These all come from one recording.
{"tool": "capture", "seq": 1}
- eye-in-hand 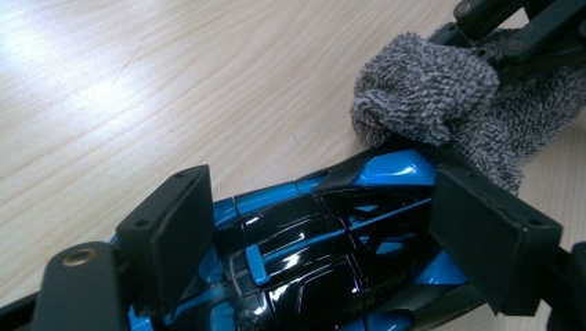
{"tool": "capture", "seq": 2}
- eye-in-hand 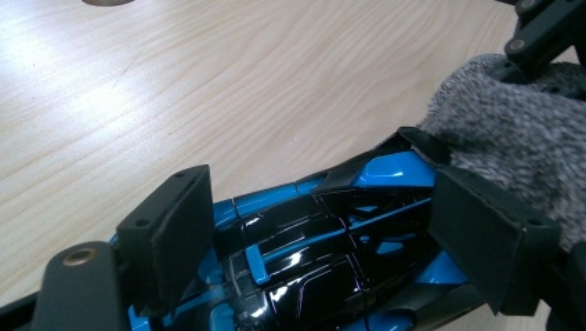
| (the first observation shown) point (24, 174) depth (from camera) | 14.1cm |
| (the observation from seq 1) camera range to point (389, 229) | 9.3cm |
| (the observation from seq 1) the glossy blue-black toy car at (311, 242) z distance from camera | 8.1cm |
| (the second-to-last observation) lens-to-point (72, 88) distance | 17.9cm |
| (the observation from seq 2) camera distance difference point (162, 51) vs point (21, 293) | 10.5cm |
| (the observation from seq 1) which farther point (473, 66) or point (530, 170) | Point (530, 170) |
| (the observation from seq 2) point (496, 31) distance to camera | 27.0cm |
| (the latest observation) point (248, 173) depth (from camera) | 15.1cm |
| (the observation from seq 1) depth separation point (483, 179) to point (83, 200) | 5.6cm |
